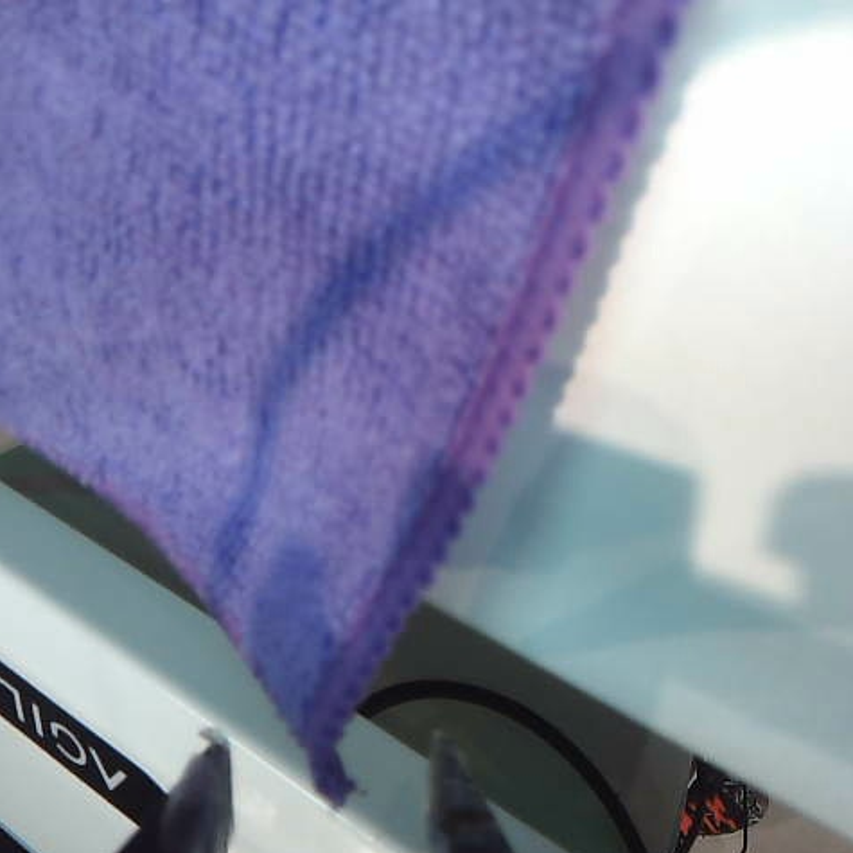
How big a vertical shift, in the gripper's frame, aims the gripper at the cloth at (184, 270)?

Up by 4.8cm

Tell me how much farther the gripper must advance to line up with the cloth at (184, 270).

2.8cm

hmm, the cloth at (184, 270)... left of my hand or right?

Left

